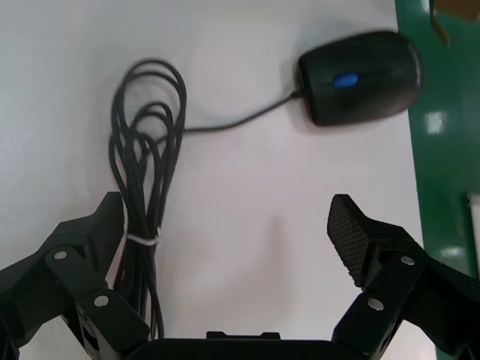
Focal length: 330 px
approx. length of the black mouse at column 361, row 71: 8.1 centimetres
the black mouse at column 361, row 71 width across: 5.5 centimetres
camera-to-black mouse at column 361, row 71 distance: 20.6 centimetres
